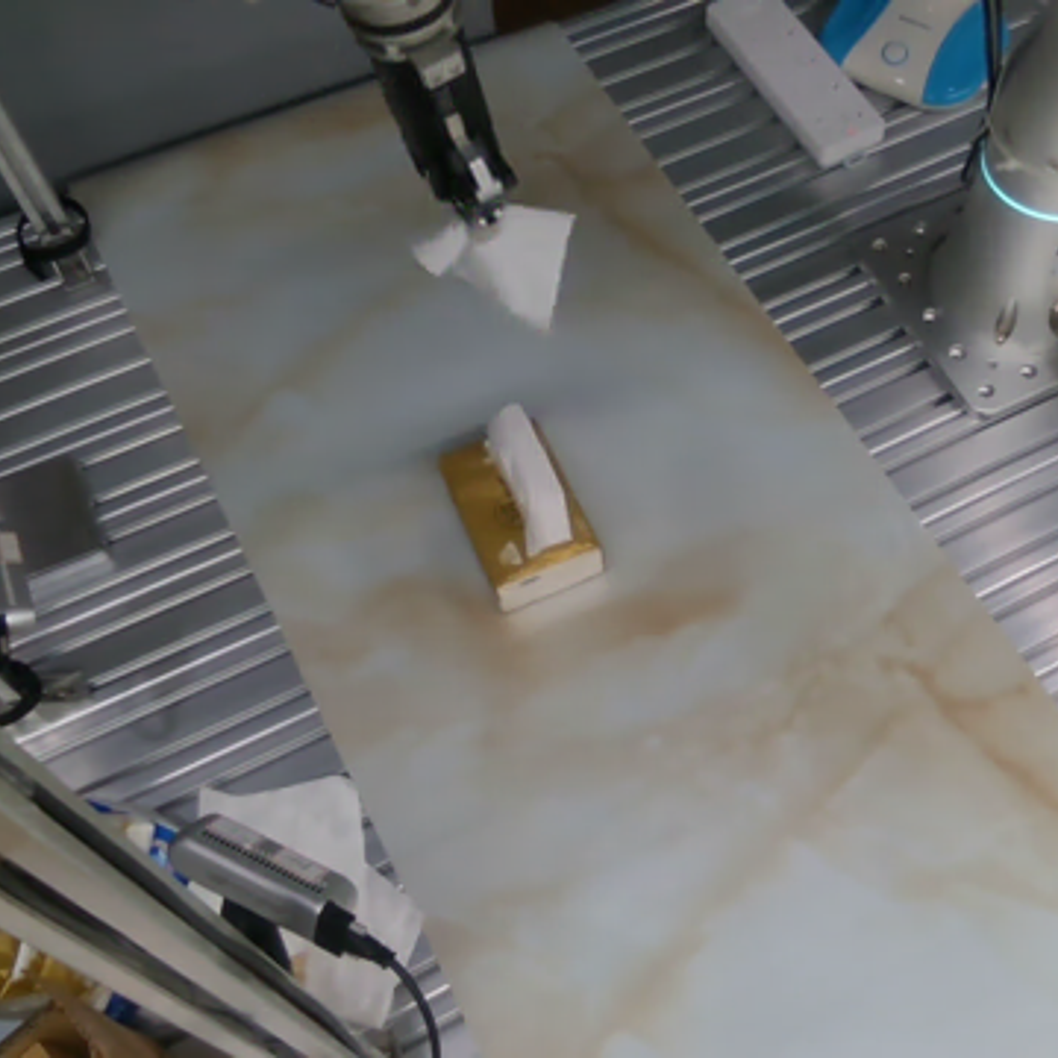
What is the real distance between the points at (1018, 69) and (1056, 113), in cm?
4.6
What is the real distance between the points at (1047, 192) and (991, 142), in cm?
6.0
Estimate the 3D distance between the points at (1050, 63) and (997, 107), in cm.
8.0
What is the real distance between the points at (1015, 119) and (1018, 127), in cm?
0.7
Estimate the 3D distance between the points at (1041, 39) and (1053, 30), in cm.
1.8
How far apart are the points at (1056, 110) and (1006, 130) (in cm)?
5.7
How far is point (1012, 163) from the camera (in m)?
1.057
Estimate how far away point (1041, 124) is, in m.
1.010
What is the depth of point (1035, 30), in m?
0.976
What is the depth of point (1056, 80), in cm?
97.4
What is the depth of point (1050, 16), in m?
0.947
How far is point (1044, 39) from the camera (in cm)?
96.6
